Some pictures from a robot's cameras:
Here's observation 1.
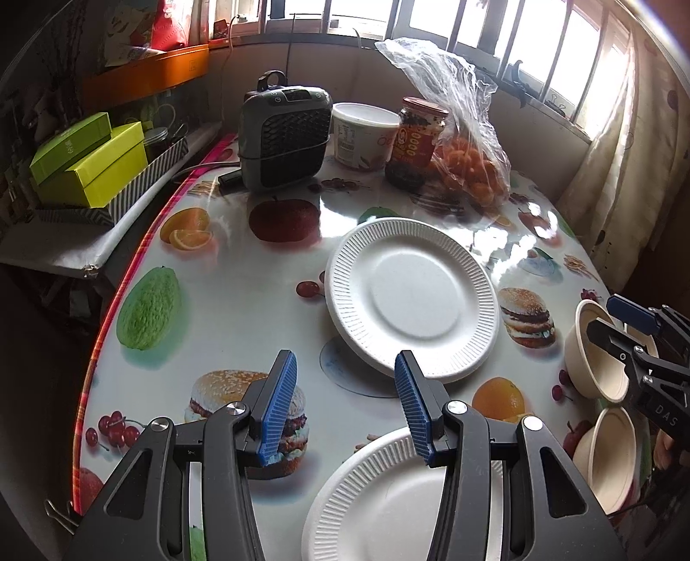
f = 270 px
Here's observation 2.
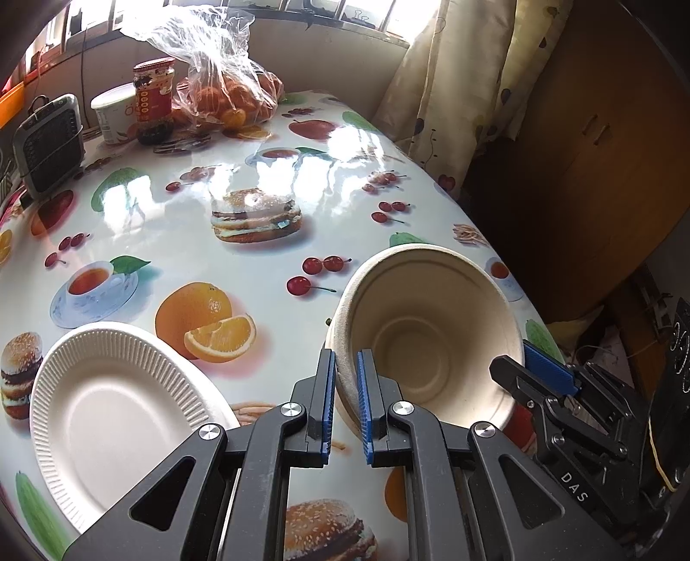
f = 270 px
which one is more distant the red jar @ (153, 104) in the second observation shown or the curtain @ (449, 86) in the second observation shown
The curtain is deeper.

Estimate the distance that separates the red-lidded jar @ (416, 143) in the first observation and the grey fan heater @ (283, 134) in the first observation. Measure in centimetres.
Close to 17.7cm.

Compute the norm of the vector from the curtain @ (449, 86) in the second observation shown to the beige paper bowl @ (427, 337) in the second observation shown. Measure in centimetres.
They're about 54.2cm apart.

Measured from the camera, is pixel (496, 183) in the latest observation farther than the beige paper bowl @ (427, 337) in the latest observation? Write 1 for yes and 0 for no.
1

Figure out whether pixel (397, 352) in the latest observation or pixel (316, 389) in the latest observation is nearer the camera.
Pixel (316, 389) in the latest observation.

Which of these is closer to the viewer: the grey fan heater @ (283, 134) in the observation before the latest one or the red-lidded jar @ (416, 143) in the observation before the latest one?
The closer one is the grey fan heater.

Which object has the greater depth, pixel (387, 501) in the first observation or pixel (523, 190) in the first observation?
Pixel (523, 190) in the first observation, by depth.

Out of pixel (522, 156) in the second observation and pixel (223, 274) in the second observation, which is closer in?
Pixel (223, 274) in the second observation, it seems.

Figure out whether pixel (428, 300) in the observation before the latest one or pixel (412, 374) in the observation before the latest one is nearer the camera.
Pixel (412, 374) in the observation before the latest one is the nearer one.

